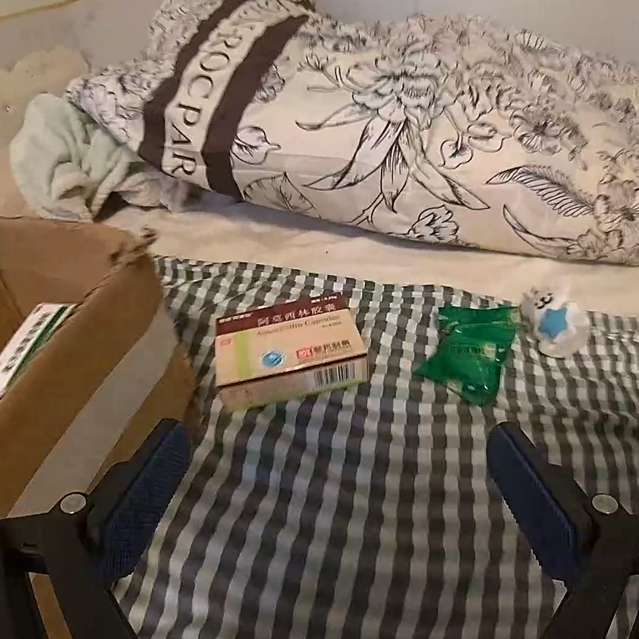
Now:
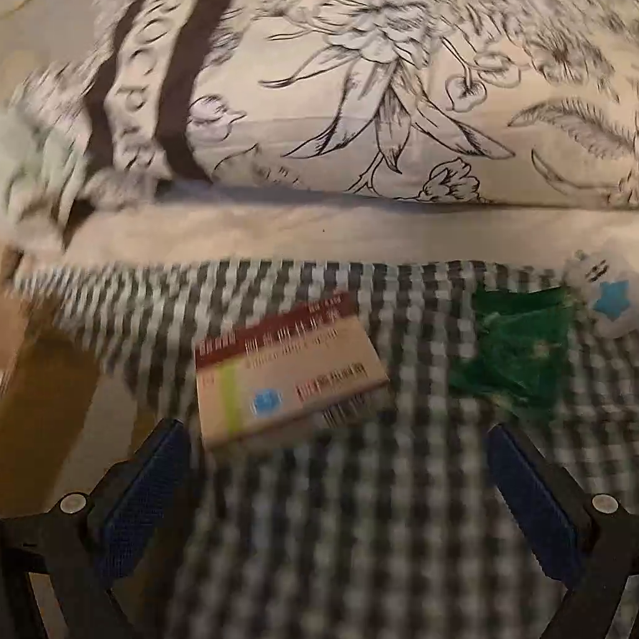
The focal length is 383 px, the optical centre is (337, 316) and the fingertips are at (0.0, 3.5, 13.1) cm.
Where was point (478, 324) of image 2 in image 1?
[441, 329]
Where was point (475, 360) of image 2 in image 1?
[435, 355]
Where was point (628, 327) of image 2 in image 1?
[568, 348]
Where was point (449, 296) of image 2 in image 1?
[421, 309]
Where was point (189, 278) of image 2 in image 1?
[212, 271]
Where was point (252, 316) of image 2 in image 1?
[263, 304]
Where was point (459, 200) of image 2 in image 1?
[440, 240]
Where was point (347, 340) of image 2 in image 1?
[338, 324]
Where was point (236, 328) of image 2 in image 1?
[250, 310]
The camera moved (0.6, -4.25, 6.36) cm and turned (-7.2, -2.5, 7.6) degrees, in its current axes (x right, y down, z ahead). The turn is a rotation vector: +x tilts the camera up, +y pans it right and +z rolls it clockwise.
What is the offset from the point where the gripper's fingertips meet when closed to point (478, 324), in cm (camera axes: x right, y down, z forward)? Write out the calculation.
Same point in image 1: (441, 329)
Lens distortion: small
Without the rotation = (441, 329) rotated by (7.2, 2.5, -7.6) degrees = (457, 265)
Parallax in y = 265 - 324 = -59 px
Pixels from centre = 265 - 316 = -51 px
Depth = (focal length * move down - pixels from centre * move ahead) / parallax = (383 * (-4.25) - (-51) * 6.36) / (-59) = (-1627.75 - (-324.36)) / (-59) = -1303.39 / (-59) = 22.1 cm
Right of the camera ~ 8.6 cm
Down from the camera ~ 0.5 cm
From the fingertips = (right, down, depth) - fingertips = (8.6, 0.5, 22.1) - (0.0, 3.5, 13.1) = (8.6, -3.0, 9.0) cm
If I closed now, would that point be between the fingertips? no
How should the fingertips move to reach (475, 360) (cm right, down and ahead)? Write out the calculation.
Same point in image 1: (435, 355)
Lens distortion: small
Without the rotation = (435, 355) rotated by (7.2, 2.5, -7.6) degrees = (454, 293)
Parallax in y = 293 - 360 = -67 px
Pixels from centre = 293 - 316 = -23 px
Depth = (focal length * move down - pixels from centre * move ahead) / parallax = (383 * (-4.25) - (-23) * 6.36) / (-67) = (-1627.75 - (-146.28)) / (-67) = -1481.47 / (-67) = 22.1 cm
Right of the camera ~ 8.4 cm
Down from the camera ~ 2.7 cm
From the fingertips = (right, down, depth) - fingertips = (8.4, 2.7, 22.1) - (0.0, 3.5, 13.1) = (8.4, -0.8, 9.0) cm
If I closed now, would that point be between the fingertips? no
